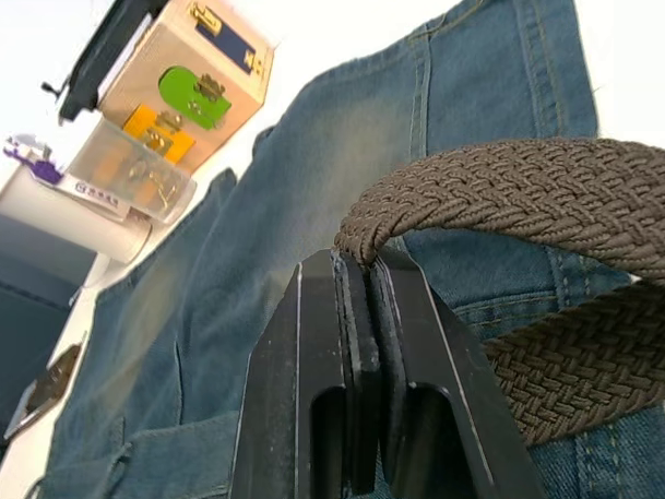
Please verify whether the lens is less than 4 cm from the surface at (378, 365).
nope

Tell me the depth offset from the surface at (354, 300) to the surface at (661, 490). I need it in cm. Tell me briefly.
Estimated 3.1 cm.

Can you tell how far the surface at (325, 103) is from the camera? I need it in cm. Tell me briefly.
Close to 35.3 cm.

Are the camera and the surface at (589, 111) separated by more than 8 cm?
yep

The surface at (380, 97): less than 50 cm from camera?
yep

Could you estimate how far the surface at (403, 50) is from the camera? I need it in cm. Tell me briefly.
Roughly 30.7 cm.

need distance the surface at (589, 111) to the surface at (378, 365)
I need it in cm. Tell me briefly.
~15.3 cm

